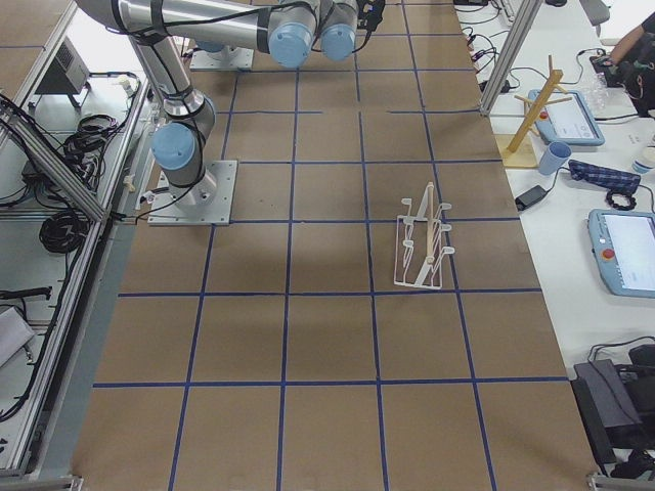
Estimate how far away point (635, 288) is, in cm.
111.6
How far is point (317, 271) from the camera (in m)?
1.10
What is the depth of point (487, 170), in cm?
127.3
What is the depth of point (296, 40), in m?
0.68
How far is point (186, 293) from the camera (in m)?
1.06
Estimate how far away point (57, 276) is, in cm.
180.0
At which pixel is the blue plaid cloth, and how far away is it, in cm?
(611, 181), 130.7 cm
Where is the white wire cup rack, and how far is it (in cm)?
(419, 241), 113.8 cm
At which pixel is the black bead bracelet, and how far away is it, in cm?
(609, 195), 130.8 cm
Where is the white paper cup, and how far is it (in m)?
(644, 161), 1.308 m
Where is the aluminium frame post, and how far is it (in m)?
(524, 20), 1.102 m
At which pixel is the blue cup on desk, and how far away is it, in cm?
(556, 153), 130.3 cm
